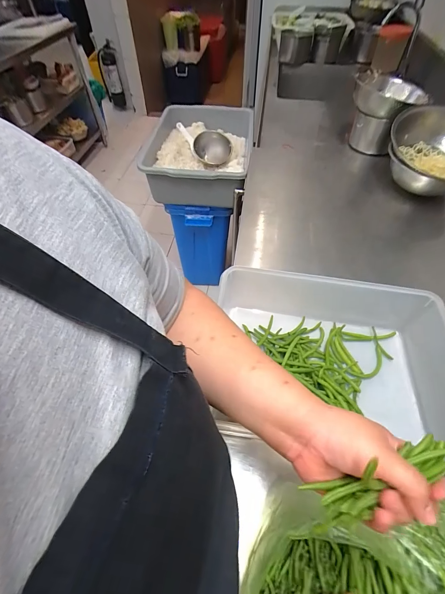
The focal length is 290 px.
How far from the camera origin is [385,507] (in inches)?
8.79

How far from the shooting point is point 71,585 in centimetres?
12.9

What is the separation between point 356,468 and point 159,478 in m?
0.16

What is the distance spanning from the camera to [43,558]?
0.418ft

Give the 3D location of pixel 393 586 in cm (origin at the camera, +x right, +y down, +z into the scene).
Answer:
(16.4, 27.8, 27.6)

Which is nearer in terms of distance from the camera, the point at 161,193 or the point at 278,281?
the point at 278,281

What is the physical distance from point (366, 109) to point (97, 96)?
1903 millimetres

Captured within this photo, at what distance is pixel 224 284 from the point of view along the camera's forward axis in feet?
1.69

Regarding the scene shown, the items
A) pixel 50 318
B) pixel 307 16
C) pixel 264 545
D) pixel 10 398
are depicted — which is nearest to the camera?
pixel 10 398

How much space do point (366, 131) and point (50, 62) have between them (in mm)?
1942

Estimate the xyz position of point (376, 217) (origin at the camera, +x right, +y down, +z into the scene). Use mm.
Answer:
(413, -213, 773)

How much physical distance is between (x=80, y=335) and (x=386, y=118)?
3.472 feet

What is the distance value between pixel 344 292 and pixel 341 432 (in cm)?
29.5

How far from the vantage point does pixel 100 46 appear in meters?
2.12

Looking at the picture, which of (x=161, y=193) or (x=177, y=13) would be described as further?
(x=177, y=13)

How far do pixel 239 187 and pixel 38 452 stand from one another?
102.9 centimetres

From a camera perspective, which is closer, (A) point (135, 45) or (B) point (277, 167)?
(B) point (277, 167)

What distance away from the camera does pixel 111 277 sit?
0.20 m

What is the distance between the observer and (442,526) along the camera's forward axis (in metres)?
0.30

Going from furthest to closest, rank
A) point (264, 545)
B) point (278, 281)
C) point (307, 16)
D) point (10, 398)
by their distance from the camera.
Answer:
point (307, 16) → point (278, 281) → point (264, 545) → point (10, 398)

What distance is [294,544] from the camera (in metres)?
0.32

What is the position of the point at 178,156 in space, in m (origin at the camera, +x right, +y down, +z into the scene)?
(-0.177, -0.563, 1.155)

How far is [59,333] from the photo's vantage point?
0.508ft
